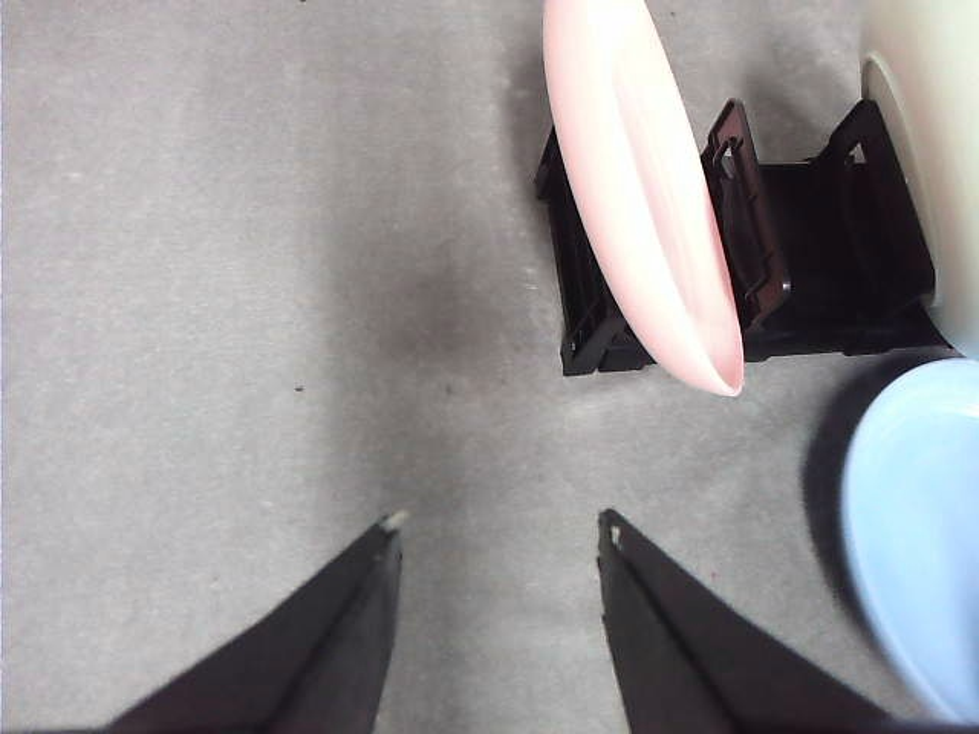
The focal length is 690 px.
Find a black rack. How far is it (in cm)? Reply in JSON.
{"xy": [831, 268], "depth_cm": 38.4}
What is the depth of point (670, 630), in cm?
8.2
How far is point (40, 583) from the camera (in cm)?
30.0
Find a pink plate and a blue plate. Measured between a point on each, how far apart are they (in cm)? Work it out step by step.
Pink plate: at (617, 106), depth ≈ 22.6 cm
Blue plate: at (912, 459), depth ≈ 36.6 cm
Difference across the image ≈ 22.2 cm
Depth difference = 36.6 - 22.6 = 14.0 cm
Distance = sqrt(difference across the image^2 + depth difference^2) = sqrt(22.2^2 + 14.0^2) = 26.2 cm
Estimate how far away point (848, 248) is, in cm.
38.8
